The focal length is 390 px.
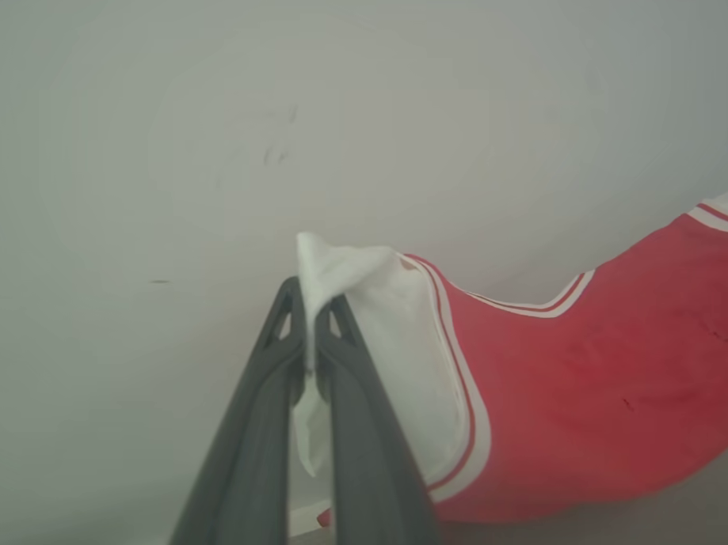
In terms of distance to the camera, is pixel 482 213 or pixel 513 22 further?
pixel 482 213

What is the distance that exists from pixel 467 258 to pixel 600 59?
0.207 metres

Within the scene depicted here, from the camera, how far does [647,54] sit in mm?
357

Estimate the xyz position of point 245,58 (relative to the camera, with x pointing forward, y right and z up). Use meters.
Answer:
(0.271, -0.087, 0.158)

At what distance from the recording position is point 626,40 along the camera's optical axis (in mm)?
346

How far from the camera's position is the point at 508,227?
0.393 meters

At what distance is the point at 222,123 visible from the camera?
284 millimetres

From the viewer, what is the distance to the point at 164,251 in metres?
0.311

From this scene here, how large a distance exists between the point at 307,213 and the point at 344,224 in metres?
0.035

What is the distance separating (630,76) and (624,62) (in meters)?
0.014

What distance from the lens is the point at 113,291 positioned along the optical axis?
0.305 meters

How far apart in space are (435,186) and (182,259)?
9.11 inches

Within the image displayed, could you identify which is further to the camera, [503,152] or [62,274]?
[503,152]

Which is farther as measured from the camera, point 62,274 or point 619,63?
point 619,63

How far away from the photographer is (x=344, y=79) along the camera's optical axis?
0.970ft

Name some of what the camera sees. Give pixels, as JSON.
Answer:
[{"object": "red jersey T-shirt", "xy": [611, 384]}]

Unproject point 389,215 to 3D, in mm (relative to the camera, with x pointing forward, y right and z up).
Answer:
(353, 21, 52)

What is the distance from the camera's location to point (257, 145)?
0.976ft
